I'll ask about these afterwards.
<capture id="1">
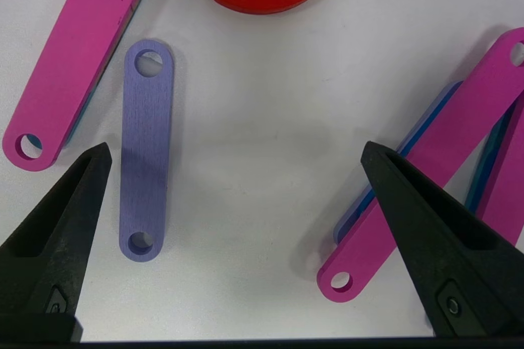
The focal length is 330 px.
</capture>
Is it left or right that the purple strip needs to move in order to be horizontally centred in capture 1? right
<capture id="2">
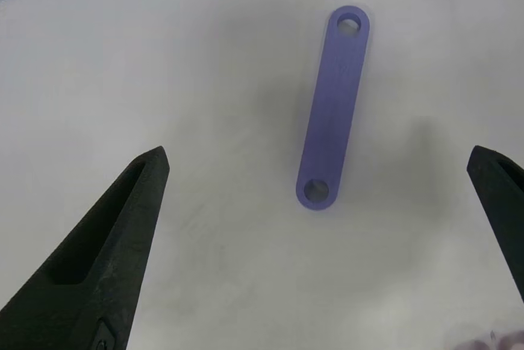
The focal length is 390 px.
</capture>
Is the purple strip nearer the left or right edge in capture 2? right
